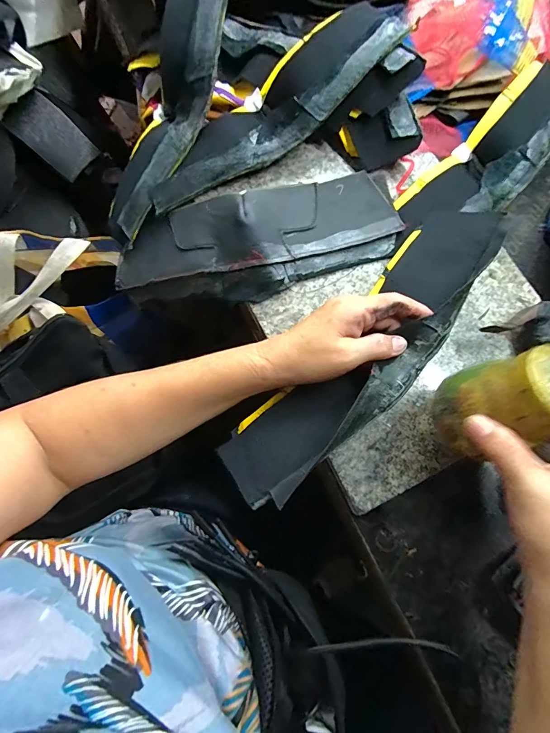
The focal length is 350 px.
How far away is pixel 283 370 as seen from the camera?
285mm

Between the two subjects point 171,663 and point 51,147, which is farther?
point 51,147

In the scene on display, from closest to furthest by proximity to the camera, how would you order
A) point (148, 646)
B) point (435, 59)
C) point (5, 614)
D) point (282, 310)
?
point (5, 614) → point (148, 646) → point (282, 310) → point (435, 59)

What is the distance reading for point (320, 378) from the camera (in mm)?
285

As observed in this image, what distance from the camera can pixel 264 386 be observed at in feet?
0.98

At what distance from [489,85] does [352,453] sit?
0.46 metres

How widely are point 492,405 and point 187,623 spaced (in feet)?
0.93

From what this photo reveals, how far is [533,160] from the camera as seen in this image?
1.290 feet

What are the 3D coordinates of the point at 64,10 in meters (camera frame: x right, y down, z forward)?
(-0.350, -0.590, 0.587)

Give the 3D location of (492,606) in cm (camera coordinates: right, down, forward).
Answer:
(18.7, 20.7, 30.5)

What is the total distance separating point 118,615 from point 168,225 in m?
0.35

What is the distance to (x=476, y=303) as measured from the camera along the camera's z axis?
361 millimetres

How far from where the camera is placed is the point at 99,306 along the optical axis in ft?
1.43

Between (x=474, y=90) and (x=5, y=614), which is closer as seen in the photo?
(x=5, y=614)

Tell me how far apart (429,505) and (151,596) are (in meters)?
0.24

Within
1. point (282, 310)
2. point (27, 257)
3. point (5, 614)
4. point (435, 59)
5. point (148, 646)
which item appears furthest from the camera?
point (27, 257)

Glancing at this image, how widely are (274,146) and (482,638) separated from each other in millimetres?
504

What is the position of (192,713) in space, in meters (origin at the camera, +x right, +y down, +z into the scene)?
(-0.053, 0.224, 0.228)

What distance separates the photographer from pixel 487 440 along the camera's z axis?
0.765 feet

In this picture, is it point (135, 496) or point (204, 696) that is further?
point (135, 496)

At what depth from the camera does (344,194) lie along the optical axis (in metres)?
0.38

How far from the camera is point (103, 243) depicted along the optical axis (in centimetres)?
50.0

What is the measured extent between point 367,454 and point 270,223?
241 mm
